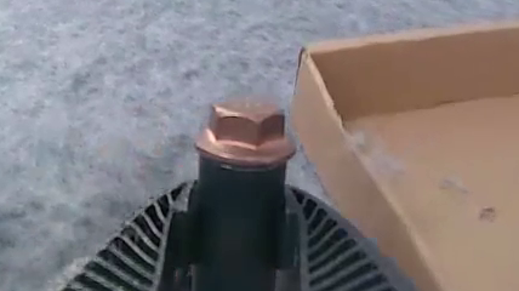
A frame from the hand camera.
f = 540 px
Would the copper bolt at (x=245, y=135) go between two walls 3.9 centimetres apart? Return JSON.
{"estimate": true}

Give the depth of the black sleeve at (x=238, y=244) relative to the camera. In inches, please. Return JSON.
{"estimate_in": 4.2}

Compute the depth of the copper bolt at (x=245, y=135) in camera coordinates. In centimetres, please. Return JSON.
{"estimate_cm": 10.4}

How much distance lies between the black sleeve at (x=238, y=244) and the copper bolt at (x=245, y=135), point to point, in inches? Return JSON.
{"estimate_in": 0.9}

